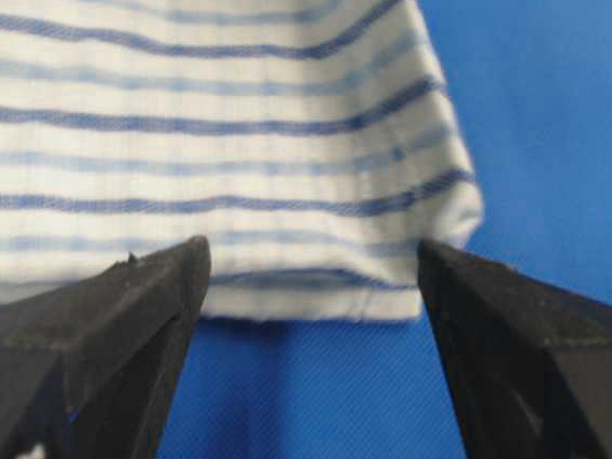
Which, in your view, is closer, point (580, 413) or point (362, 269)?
point (580, 413)

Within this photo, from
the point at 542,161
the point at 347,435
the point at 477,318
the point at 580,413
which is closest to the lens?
the point at 580,413

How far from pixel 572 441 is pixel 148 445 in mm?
74

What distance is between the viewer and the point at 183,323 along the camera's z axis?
0.145 metres

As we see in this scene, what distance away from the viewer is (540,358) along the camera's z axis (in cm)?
9.6

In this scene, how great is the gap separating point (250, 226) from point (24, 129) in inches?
2.79

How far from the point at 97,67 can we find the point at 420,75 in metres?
0.096

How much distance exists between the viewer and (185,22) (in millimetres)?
216

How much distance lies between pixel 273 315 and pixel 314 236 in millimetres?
24

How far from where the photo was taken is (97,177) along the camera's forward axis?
7.60 inches

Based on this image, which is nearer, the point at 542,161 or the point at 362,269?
the point at 362,269

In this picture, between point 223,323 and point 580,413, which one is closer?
point 580,413

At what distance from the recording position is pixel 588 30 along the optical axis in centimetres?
24.8

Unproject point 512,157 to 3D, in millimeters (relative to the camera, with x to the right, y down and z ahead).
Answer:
(67, -23, 223)

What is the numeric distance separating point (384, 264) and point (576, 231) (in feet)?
0.227

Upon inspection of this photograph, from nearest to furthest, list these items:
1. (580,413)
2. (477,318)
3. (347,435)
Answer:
(580,413), (477,318), (347,435)

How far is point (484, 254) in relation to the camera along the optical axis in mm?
209

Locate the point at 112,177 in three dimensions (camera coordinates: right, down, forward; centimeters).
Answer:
(-5.5, -1.5, 19.3)

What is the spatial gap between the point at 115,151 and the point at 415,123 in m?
0.088

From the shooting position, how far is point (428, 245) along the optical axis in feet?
0.513

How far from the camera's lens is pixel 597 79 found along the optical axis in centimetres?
24.0

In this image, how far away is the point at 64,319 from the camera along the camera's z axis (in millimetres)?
101

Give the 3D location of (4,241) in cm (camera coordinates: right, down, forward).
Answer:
(-8.0, 0.3, 18.2)
